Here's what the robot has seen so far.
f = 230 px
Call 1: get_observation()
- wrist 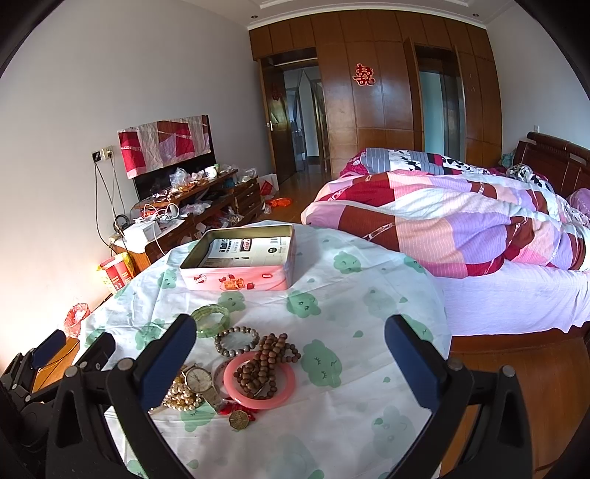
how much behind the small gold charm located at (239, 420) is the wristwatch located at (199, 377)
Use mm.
42 millimetres.
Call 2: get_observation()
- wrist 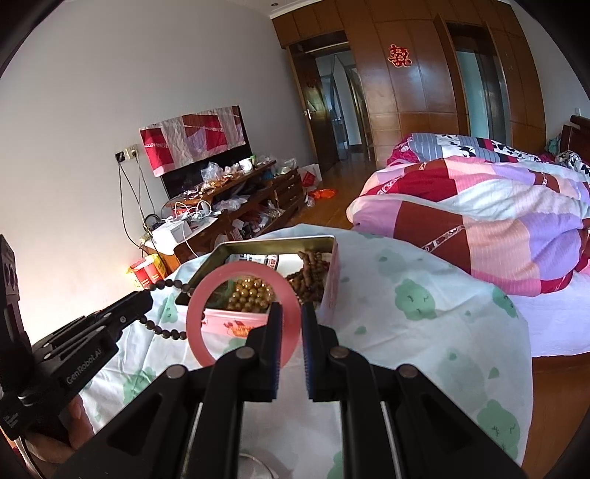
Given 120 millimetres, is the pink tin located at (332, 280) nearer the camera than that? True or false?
False.
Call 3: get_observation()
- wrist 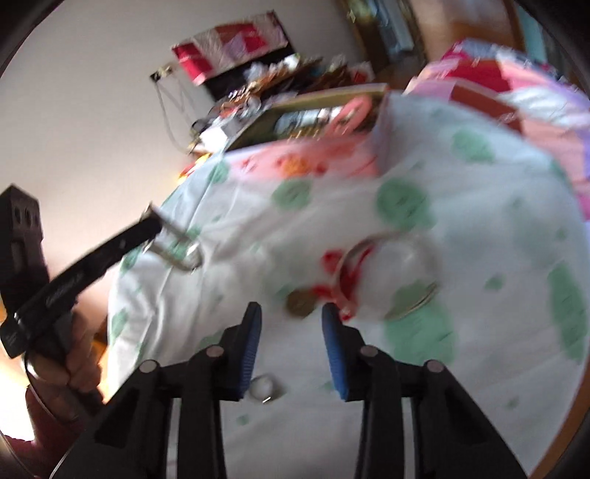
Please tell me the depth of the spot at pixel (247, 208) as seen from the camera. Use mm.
247 millimetres.
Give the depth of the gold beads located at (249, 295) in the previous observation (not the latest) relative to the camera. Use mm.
302 millimetres.
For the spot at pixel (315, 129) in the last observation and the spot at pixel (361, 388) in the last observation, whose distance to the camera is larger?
The spot at pixel (315, 129) in the last observation.
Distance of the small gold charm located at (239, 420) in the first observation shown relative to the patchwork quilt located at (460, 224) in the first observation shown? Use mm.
677 millimetres.
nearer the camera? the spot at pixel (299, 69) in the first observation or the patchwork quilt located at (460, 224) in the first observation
The patchwork quilt located at (460, 224) in the first observation.
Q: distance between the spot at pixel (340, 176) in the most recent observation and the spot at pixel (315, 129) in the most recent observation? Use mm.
114 millimetres.
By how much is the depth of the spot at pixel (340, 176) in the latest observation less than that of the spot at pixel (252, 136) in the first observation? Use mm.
2467 millimetres.
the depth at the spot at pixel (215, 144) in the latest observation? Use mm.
1132 millimetres.
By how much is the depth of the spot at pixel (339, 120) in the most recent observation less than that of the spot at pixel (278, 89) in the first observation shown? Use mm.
2822 millimetres.
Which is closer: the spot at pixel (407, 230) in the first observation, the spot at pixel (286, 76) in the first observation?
The spot at pixel (407, 230) in the first observation.
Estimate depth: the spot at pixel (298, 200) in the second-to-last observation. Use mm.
2111 millimetres.
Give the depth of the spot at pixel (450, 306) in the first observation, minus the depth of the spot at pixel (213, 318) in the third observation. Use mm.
382 millimetres.
